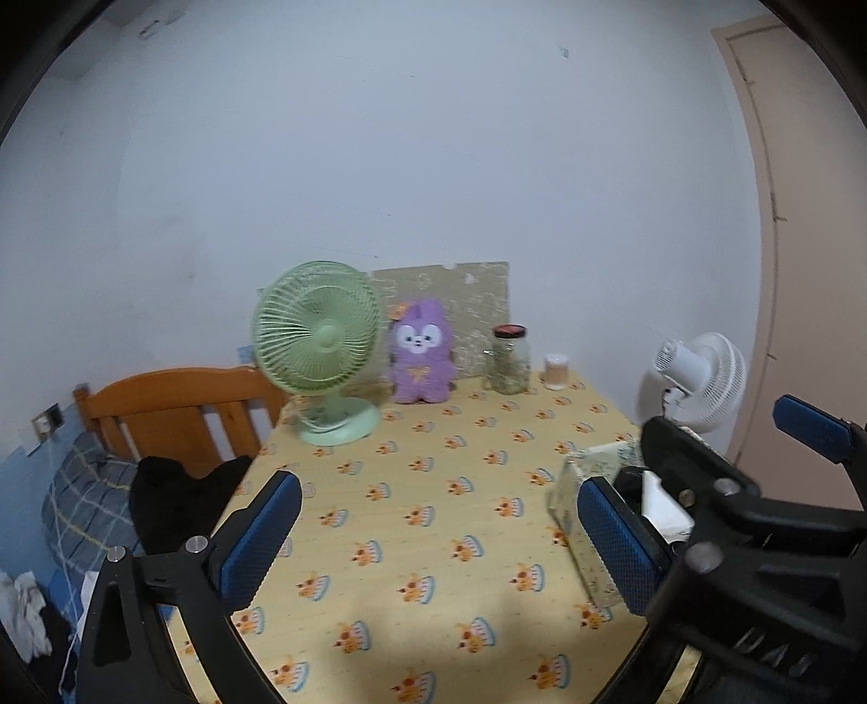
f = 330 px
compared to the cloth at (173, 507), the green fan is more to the right in this shot.
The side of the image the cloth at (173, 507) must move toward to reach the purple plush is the right.
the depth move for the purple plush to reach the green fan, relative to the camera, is closer
